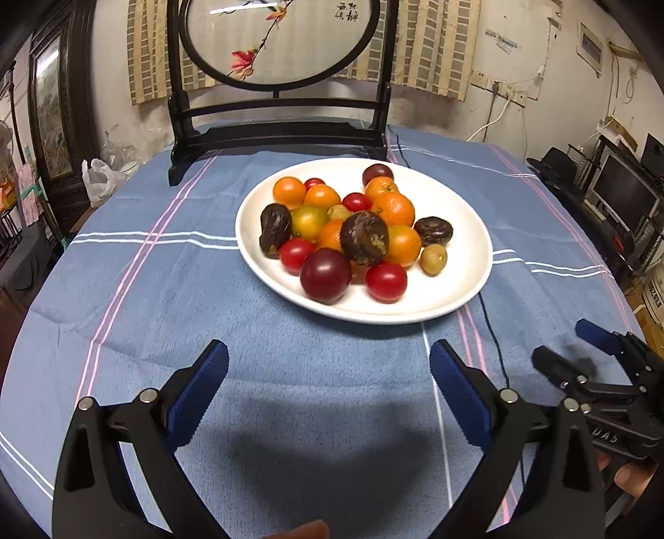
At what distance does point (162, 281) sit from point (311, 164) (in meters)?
0.229

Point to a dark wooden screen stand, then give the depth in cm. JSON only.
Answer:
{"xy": [278, 137], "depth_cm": 37.5}

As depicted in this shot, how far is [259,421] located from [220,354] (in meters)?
0.072

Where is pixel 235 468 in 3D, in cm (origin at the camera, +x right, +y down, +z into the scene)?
(-5.8, 12.1, 11.5)

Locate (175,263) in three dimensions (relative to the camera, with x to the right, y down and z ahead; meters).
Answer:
(-0.153, -0.009, 0.222)

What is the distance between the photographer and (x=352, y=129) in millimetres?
372

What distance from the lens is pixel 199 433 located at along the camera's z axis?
0.416ft

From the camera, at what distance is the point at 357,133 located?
0.376 meters

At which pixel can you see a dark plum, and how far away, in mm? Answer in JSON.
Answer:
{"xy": [326, 275], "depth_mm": 174}

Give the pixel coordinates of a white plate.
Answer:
(457, 290)

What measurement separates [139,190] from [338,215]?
1.111ft

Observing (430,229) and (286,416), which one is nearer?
(286,416)

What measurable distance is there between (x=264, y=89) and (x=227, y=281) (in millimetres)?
306

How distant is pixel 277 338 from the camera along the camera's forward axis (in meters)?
0.182

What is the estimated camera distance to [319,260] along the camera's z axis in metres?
0.175

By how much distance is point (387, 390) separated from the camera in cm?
15.8

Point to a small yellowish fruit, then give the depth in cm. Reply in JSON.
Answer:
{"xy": [433, 259], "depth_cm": 20.8}

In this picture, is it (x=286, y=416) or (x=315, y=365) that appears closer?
(x=286, y=416)

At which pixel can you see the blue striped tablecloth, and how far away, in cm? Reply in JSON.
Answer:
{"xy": [166, 290], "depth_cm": 20.0}

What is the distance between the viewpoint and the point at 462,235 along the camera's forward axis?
25.0 centimetres

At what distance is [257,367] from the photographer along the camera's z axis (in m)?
0.165

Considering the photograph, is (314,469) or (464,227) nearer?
(314,469)
